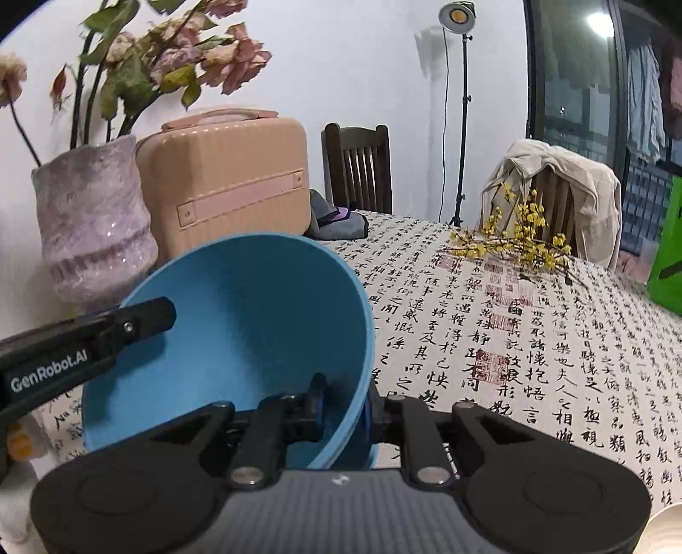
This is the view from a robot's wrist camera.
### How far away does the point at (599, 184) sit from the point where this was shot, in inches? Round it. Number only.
34

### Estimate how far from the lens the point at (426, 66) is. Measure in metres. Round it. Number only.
1.44

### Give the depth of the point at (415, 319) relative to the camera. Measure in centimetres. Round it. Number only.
39

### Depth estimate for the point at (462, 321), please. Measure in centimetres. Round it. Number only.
39

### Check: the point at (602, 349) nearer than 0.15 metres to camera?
nope

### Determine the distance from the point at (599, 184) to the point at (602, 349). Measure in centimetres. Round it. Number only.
101

